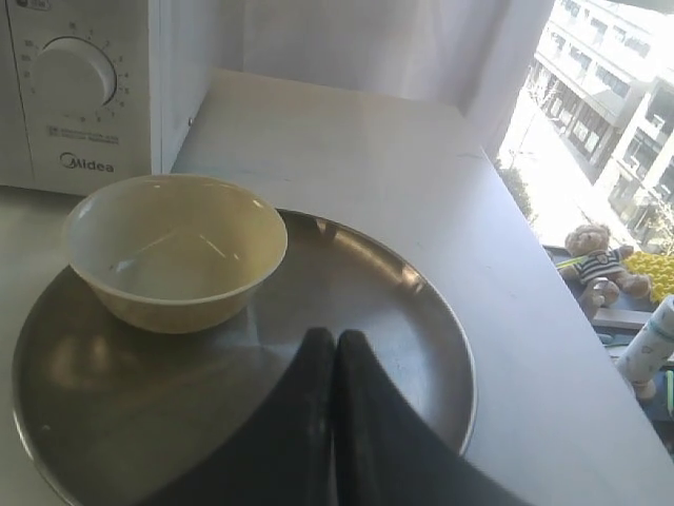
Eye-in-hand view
Which sits further from the lens, the point at (112, 20) or the point at (415, 245)?
(A) the point at (112, 20)
(B) the point at (415, 245)
B
Tell me how far into the scene the point at (300, 58) sits, measured from the camera.
(A) 17.5 centimetres
(B) 47.1 centimetres
(C) 77.2 centimetres
(D) 28.7 centimetres
C
Which sits further from the lens, the point at (461, 52) or the point at (504, 438)?
(A) the point at (461, 52)
(B) the point at (504, 438)
A
I want the one farther from the camera, the point at (178, 162) or the point at (194, 315).
(A) the point at (178, 162)
(B) the point at (194, 315)
A
